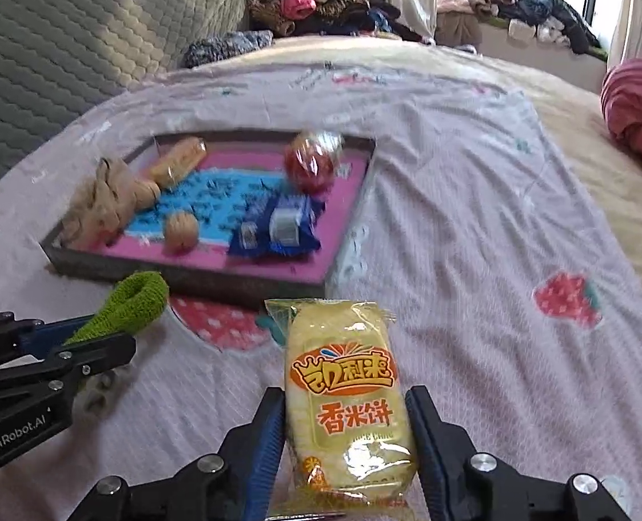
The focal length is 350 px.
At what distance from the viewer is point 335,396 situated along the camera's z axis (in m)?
0.103

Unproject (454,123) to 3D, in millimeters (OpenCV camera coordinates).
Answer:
(191, -208, 465)

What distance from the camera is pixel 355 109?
49.4 centimetres

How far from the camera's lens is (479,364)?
0.187m

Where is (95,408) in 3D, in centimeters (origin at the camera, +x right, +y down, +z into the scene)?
(-14.6, 8.7, 17.5)

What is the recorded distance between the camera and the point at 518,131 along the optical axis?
467mm

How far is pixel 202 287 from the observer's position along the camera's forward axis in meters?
0.241

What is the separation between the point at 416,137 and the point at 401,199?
14.3 centimetres

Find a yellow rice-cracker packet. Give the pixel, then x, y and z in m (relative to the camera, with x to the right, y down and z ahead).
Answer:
[352, 398], at (0.009, 0.042, 0.102)

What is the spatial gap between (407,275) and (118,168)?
0.968ft

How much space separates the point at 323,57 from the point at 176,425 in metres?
1.058

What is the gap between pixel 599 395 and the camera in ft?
0.518

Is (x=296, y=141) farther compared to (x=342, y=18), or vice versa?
(x=342, y=18)

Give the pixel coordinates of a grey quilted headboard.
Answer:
[38,55]

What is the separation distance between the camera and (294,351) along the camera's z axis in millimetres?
117

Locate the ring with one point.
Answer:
(138, 301)

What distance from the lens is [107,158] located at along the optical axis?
1.032ft

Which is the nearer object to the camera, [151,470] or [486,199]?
[151,470]

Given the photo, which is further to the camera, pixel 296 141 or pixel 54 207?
pixel 54 207

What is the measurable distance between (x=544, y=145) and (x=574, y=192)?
134mm
